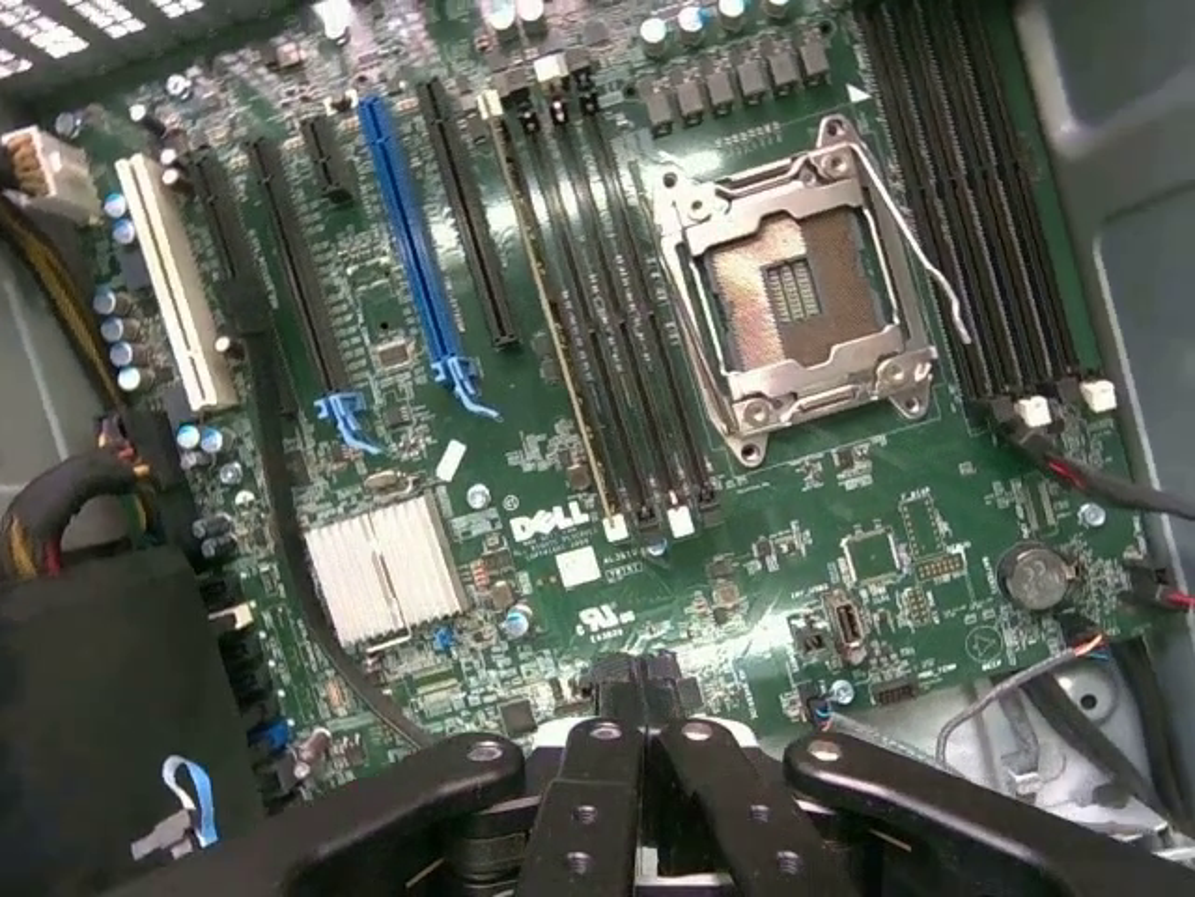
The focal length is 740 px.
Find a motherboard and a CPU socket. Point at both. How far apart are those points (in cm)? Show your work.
Motherboard: at (645, 299), depth ≈ 24.6 cm
CPU socket: at (803, 327), depth ≈ 24.4 cm
Offset in the image plane ≈ 5.3 cm
Depth offset = 24.6 - 24.4 = 0.2 cm
Total distance = √(offset in the image plane² + depth offset²) = √(5.3² + 0.2²) = 5.3 cm
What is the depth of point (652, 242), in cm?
24.7
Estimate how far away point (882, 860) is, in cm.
9.4
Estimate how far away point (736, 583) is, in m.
0.253
